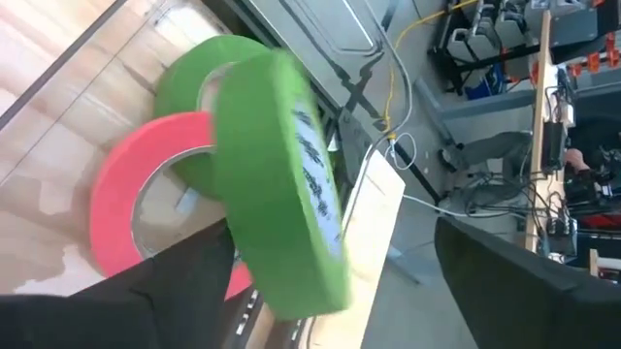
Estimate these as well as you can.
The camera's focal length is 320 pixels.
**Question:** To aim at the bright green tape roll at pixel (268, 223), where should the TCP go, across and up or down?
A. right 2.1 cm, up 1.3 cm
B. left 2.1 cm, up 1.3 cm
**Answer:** B.

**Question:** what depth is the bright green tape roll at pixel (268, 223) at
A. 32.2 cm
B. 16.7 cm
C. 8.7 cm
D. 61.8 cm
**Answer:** C.

